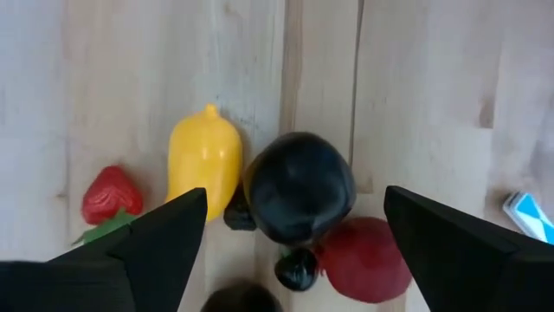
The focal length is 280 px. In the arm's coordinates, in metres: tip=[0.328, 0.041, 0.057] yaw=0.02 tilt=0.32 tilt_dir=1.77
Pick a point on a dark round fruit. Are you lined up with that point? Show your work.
Dark round fruit: pixel (298, 198)
Going straight down, the gripper lands at: (301, 195)
Error right in the picture ~ -0.001 m
Error up in the picture ~ -0.002 m
Picture right, in the arm's axes = (cos(yaw), sin(yaw)) = (cos(0.02), sin(0.02)) = (1.000, 0.020)
Picture up, in the arm's axes = (-sin(yaw), cos(yaw)) = (-0.020, 1.000)
Move = error right * picture right + error up * picture up = -0.001 * (1.000, 0.020) + (-0.002) * (-0.020, 1.000) = (-0.001, -0.002) m
Target = tip + move = (0.328, 0.041) + (-0.001, -0.002) = (0.327, 0.039) m
Length of the move = sqrt((-0.001)**2 + (-0.002)**2) = 0.002 m
Lined up (within 0.02 m)? 0.002 < 0.02, so yes
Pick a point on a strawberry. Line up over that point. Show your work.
Strawberry: pixel (109, 192)
Going straight down, the gripper lands at: (301, 195)
Error right in the picture ~ -0.107 m
Error up in the picture ~ -0.006 m
Picture right, in the arm's axes = (cos(yaw), sin(yaw)) = (cos(0.02), sin(0.02)) = (1.000, 0.020)
Picture up, in the arm's axes = (-sin(yaw), cos(yaw)) = (-0.020, 1.000)
Move = error right * picture right + error up * picture up = -0.107 * (1.000, 0.020) + (-0.006) * (-0.020, 1.000) = (-0.107, -0.008) m
Target = tip + move = (0.328, 0.041) + (-0.107, -0.008) = (0.221, 0.033) m
Length of the move = sqrt((-0.107)**2 + (-0.008)**2) = 0.107 m
Lined up already (within 0.02 m)? 0.107 >= 0.02, so no
